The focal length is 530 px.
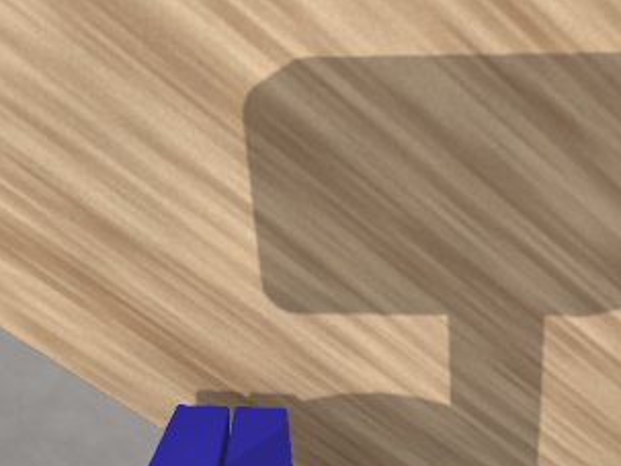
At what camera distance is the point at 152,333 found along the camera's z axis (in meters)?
0.101

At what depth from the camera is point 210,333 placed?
100 millimetres

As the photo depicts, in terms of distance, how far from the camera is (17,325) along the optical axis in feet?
0.331

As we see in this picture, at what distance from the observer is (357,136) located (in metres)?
0.088

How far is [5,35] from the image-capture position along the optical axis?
0.276 feet

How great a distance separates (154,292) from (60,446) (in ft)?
3.218

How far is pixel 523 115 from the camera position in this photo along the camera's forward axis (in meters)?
0.086

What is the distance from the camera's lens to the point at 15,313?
0.100 metres

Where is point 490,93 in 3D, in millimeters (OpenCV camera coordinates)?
(28, -22, 85)

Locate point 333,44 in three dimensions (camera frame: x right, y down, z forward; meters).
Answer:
(0.003, -0.029, 0.083)

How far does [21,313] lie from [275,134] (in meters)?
0.061

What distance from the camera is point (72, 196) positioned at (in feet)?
0.302

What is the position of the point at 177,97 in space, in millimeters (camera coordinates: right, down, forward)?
(-22, -22, 86)

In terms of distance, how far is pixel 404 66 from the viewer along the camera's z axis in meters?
0.084
